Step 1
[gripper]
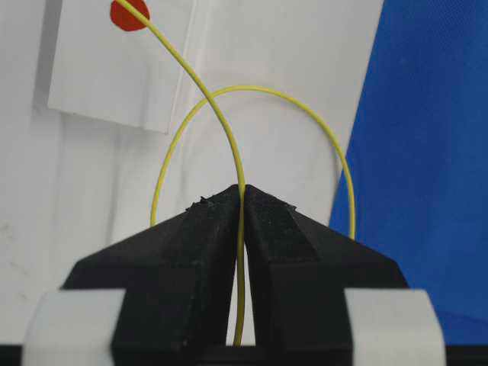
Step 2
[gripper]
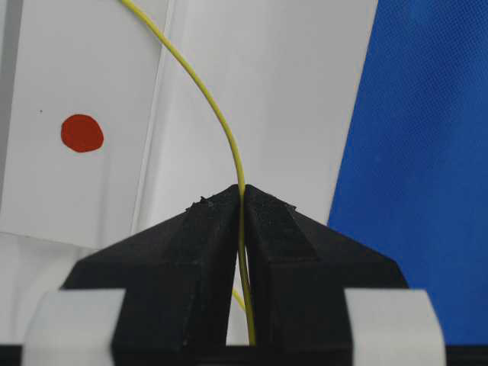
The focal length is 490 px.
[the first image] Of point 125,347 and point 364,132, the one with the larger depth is point 364,132.
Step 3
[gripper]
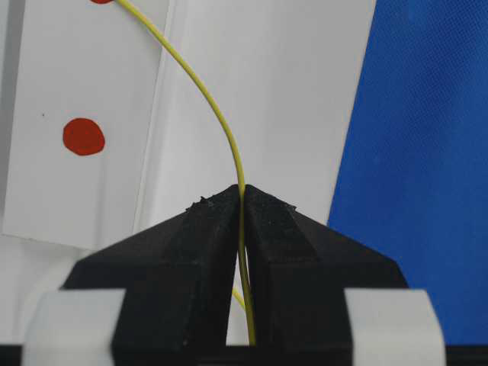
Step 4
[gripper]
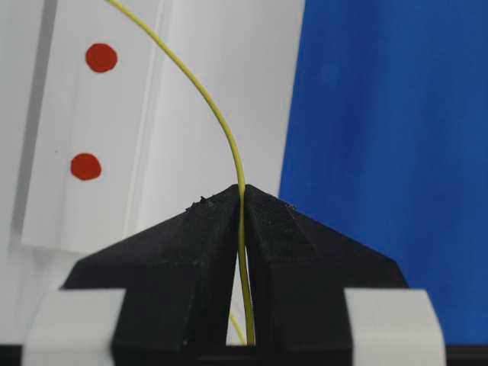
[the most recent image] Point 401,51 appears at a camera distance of 31 centimeters.
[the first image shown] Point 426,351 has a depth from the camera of 6 centimeters.
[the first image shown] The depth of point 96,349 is 6 centimeters.
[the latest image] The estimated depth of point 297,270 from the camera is 8 centimeters.
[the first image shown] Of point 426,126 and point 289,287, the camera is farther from point 426,126.
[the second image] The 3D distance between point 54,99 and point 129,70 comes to 3 centimeters.
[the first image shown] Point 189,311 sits 7 centimeters from the camera.
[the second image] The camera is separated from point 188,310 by 7 centimeters.
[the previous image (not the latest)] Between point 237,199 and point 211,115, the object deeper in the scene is point 211,115.
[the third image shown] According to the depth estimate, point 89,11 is 19 centimeters from the camera.
